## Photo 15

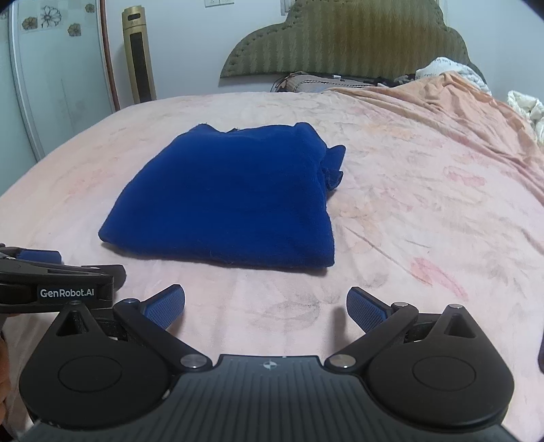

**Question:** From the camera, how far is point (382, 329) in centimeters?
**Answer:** 7.2 centimetres

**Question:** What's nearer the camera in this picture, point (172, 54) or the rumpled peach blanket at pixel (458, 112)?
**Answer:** the rumpled peach blanket at pixel (458, 112)

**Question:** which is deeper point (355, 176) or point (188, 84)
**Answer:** point (188, 84)

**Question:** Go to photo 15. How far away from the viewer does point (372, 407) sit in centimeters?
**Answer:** 4.0 centimetres

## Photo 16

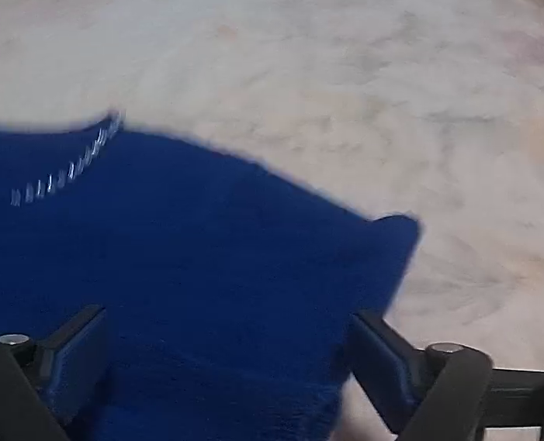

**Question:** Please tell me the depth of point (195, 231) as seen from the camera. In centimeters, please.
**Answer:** 22.6 centimetres

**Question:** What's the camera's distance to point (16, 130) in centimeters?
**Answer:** 31.8 centimetres

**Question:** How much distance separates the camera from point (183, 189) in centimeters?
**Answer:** 24.8 centimetres

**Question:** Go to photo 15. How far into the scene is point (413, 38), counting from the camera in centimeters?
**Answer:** 111.2 centimetres

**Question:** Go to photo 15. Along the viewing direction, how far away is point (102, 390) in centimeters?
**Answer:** 3.8 centimetres

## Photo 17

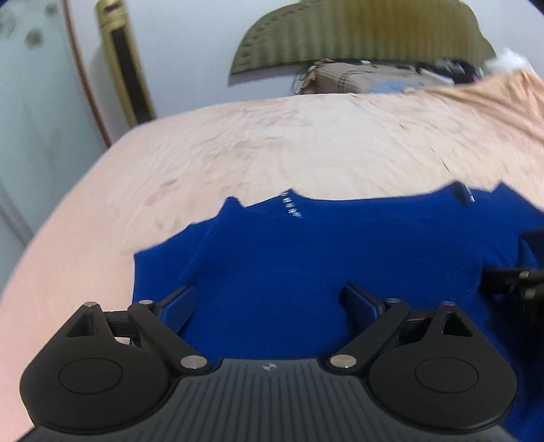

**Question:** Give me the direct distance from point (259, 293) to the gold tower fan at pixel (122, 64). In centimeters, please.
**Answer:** 105.4 centimetres

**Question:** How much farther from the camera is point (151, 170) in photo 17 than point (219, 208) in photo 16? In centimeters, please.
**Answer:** 7.2 centimetres

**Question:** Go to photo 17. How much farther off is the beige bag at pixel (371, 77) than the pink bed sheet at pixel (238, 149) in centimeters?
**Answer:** 42.2 centimetres

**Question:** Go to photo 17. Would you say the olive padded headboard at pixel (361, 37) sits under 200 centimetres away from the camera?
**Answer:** yes

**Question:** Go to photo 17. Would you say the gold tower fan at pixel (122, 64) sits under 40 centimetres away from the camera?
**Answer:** no

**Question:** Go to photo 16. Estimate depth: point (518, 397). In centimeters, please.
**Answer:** 9.0 centimetres

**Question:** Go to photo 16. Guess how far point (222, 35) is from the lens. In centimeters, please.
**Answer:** 42.5 centimetres

